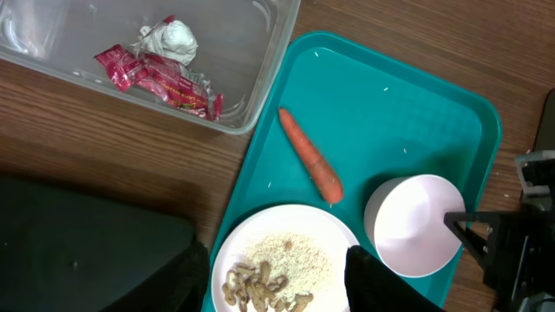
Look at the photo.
(1) left or right for the carrot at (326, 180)
Solution: Right
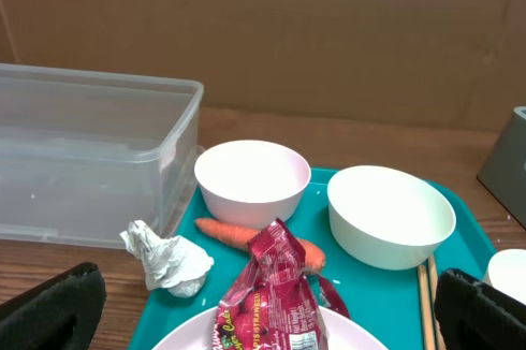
(2) left or right for the carrot
Solution: Left
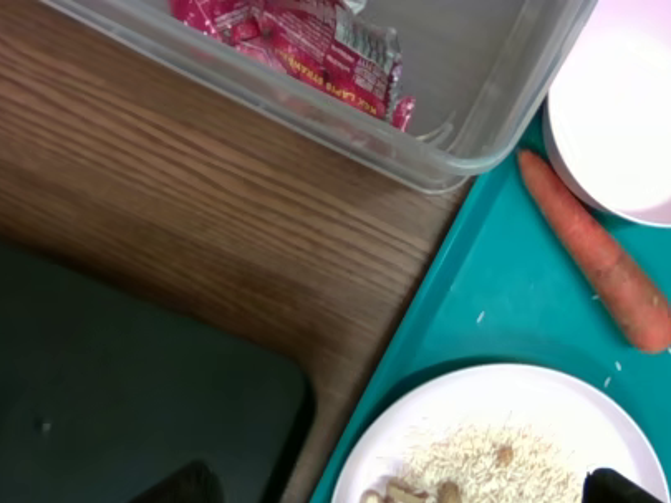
(3) left or right for the carrot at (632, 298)
Solution: Right
